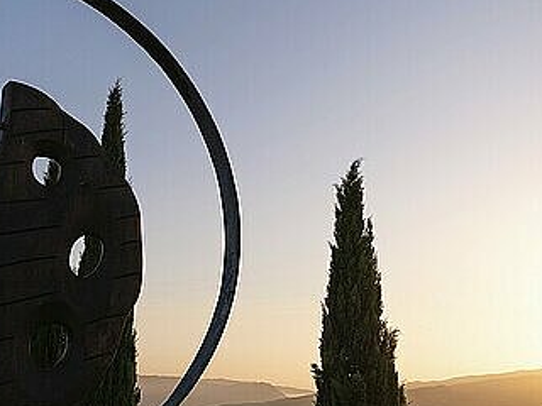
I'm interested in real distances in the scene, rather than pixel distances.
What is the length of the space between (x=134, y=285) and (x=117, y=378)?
15.1 feet

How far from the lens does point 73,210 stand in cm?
306

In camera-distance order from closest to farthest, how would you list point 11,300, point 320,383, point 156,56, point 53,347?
point 11,300, point 156,56, point 53,347, point 320,383

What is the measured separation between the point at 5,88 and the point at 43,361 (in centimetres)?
422

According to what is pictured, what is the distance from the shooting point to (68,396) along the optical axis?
3008mm

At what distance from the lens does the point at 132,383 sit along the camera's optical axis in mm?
7683

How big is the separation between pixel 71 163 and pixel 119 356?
15.9 ft

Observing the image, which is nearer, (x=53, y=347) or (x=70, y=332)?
(x=70, y=332)

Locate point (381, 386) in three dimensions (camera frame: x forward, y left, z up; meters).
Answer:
(9.53, -1.21, -2.01)

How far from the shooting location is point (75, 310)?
304 cm

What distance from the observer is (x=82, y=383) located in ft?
9.99

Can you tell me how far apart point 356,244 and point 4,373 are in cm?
746

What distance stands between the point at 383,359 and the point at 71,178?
708 centimetres

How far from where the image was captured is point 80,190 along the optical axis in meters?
3.10

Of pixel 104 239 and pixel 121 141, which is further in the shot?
pixel 121 141

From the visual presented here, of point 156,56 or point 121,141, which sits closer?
point 156,56

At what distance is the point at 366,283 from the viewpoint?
32.5ft

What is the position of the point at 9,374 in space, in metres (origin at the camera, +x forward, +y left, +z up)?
(2.84, 0.86, -0.57)

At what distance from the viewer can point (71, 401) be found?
3.02 m

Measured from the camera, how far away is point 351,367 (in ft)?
31.6

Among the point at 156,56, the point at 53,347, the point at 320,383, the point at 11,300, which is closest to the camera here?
the point at 11,300

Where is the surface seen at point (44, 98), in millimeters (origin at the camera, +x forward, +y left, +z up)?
(3077, 801, 368)

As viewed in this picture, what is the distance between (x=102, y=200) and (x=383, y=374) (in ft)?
22.8
